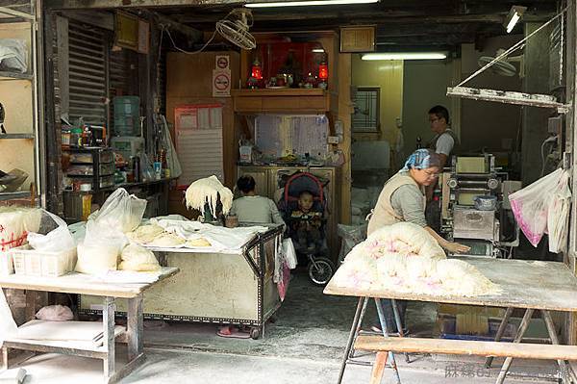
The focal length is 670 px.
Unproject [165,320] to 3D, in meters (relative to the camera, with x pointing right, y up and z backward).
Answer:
(-1.19, -1.25, -6.48)

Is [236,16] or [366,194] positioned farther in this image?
[366,194]

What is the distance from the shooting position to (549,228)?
550cm

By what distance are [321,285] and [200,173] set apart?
2.55 metres

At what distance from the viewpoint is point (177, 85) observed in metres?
9.72

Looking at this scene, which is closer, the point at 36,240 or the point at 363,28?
the point at 36,240

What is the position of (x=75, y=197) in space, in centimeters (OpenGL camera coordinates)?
(-219, -6, -688)

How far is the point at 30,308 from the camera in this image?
5.98 m

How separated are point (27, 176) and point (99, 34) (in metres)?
2.65

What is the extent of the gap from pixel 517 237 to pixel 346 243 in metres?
2.19

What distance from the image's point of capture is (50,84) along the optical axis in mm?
6453

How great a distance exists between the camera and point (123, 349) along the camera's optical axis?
596 cm

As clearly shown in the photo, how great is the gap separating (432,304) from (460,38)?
5804 mm

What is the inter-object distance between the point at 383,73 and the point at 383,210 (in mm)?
7097

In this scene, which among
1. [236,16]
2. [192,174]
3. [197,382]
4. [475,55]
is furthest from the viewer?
[475,55]

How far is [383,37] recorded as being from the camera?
37.8 feet

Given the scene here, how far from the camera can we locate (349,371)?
549cm

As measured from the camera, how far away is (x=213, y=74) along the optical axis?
9562 mm

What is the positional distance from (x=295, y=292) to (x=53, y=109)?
140 inches

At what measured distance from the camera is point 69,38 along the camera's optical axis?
752cm

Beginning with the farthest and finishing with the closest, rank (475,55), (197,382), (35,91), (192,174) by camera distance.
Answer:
(475,55), (192,174), (35,91), (197,382)

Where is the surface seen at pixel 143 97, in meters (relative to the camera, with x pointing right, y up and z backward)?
(-1.96, 1.28, -9.09)

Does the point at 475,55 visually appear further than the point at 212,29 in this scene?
Yes
